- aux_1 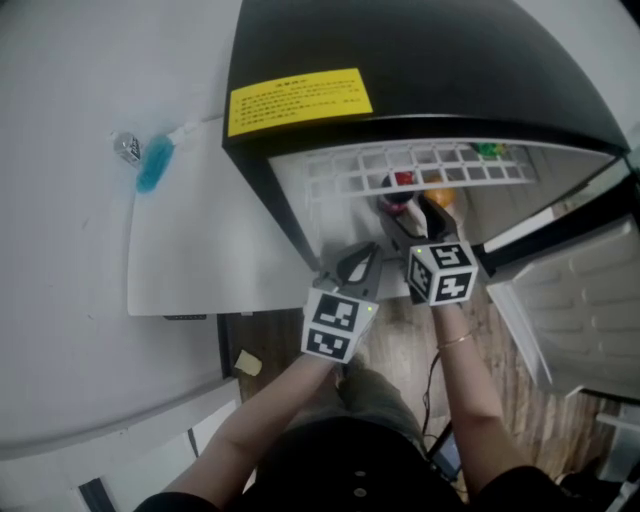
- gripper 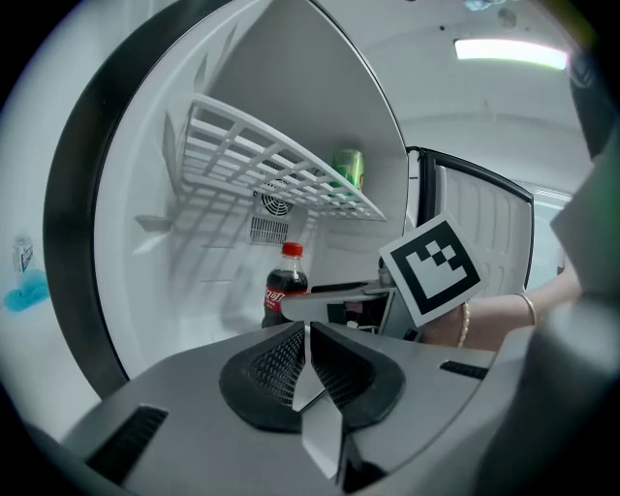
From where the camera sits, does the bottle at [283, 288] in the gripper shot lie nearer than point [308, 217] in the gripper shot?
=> yes
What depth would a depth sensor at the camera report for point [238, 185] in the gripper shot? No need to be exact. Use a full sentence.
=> Judging by eye, point [238, 185] in the gripper shot is 21 centimetres from the camera.
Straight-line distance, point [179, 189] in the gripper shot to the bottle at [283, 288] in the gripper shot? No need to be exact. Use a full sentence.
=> The distance from point [179, 189] in the gripper shot to the bottle at [283, 288] in the gripper shot is 21 centimetres.
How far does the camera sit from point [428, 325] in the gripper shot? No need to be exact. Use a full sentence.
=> Point [428, 325] in the gripper shot sits 8 centimetres from the camera.
